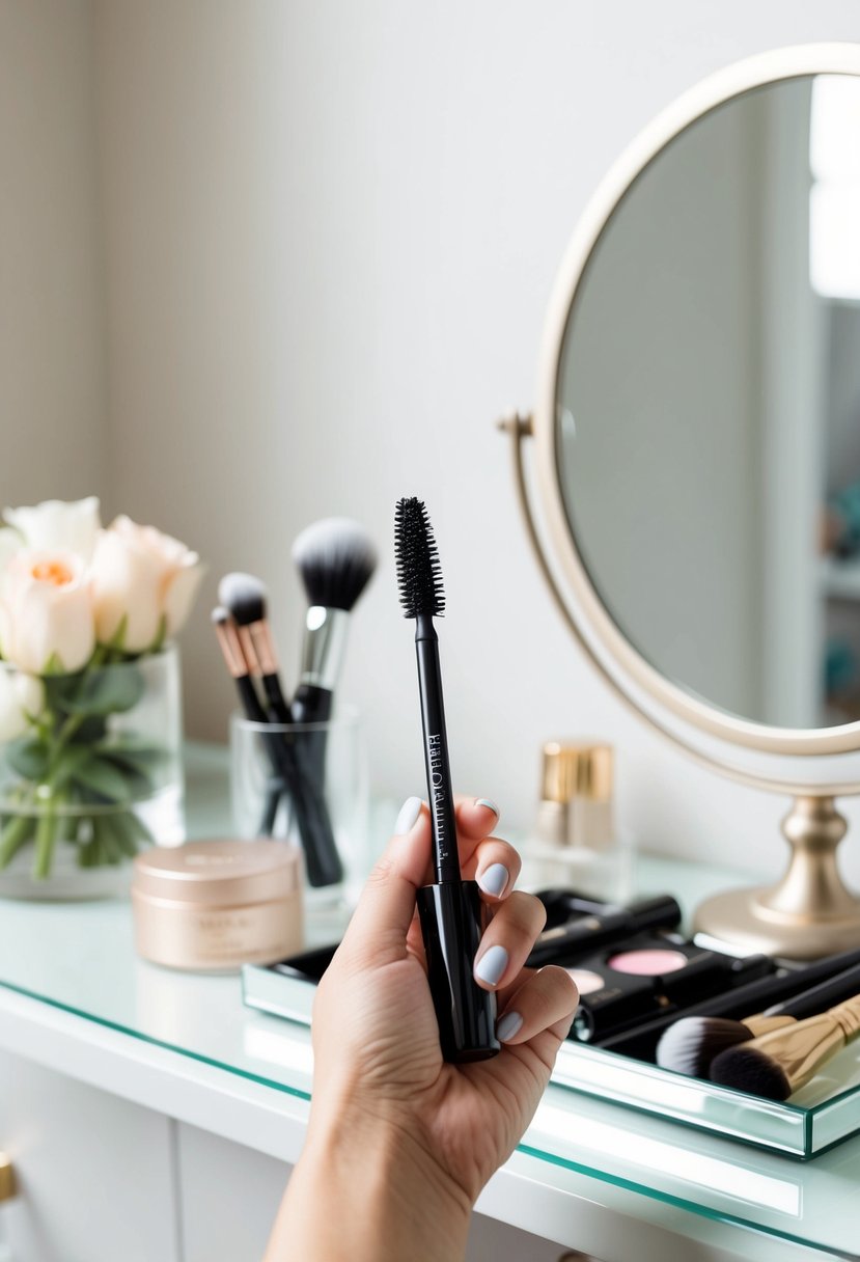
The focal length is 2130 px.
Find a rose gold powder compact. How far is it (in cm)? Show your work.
Position in the image: (218, 904)
Edge pixels: (134, 911), (300, 898)
Size in the image = √((300 - 134)² + (911 - 898)²) = 167 px
Physical size ≈ 6.6 cm
Distance = focal length · physical size / size in the image = 2130 · 6.6 / 167 = 84.2 cm
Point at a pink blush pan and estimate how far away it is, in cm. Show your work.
Position in the image: (647, 962)
Edge pixels: (607, 963), (686, 960)
Size in the image = √((686 - 607)² + (963 - 960)²) = 79 px
Physical size ≈ 3.0 cm
Distance = focal length · physical size / size in the image = 2130 · 3.0 / 79 = 80.9 cm
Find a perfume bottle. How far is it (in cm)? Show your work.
Position in the image: (578, 823)
Edge pixels: (571, 741), (585, 893)
Size in the image = √((585 - 571)² + (893 - 741)²) = 153 px
Physical size ≈ 6.5 cm
Distance = focal length · physical size / size in the image = 2130 · 6.5 / 153 = 90.5 cm
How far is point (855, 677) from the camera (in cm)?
84.7
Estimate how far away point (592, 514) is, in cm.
90.8
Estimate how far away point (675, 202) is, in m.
0.87
